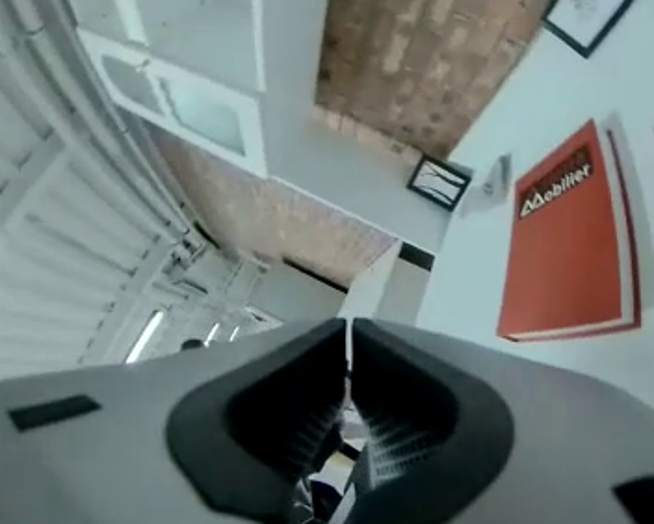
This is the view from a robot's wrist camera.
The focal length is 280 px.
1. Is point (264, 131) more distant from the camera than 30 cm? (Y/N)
Y
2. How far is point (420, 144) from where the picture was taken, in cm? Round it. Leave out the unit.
79
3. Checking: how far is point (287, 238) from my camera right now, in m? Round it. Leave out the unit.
2.31
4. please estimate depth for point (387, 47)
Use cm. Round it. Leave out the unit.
53
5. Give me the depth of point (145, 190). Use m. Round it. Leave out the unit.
1.99
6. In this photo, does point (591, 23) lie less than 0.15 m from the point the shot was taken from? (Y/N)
N
